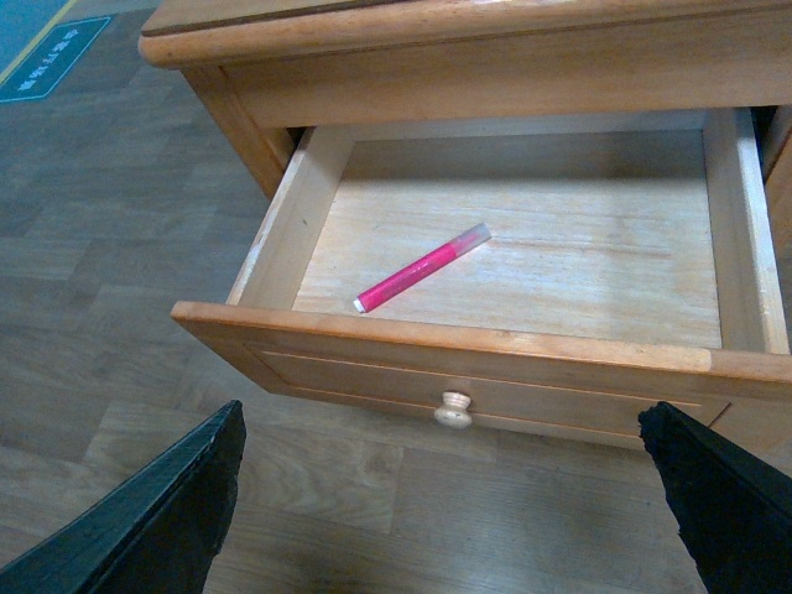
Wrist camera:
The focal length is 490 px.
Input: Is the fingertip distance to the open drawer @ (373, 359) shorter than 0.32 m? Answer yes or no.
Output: Yes.
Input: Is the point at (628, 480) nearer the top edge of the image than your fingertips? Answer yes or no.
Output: No.
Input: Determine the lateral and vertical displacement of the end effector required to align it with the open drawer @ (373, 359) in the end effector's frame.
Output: 0.023 m left, then 0.111 m down.
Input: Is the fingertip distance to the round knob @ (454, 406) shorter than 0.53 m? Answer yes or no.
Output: Yes.
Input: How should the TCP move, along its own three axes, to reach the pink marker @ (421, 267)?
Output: 0.011 m right, then 0.109 m down, then 0.291 m forward.
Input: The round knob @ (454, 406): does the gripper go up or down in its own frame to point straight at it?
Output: Down.
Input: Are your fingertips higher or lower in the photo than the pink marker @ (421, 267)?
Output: Lower.
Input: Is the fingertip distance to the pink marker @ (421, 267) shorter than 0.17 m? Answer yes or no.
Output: No.
